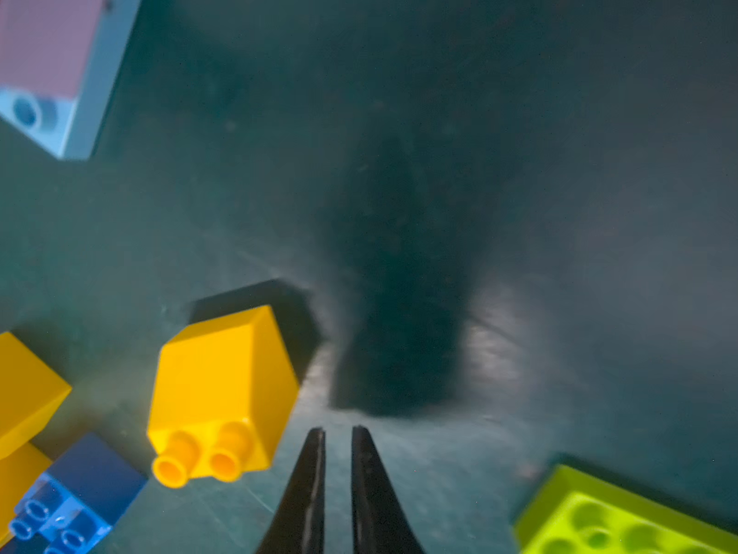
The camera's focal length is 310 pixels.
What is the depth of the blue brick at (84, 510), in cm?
11.0
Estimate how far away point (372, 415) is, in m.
0.106
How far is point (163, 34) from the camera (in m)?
0.083
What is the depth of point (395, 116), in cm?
8.0
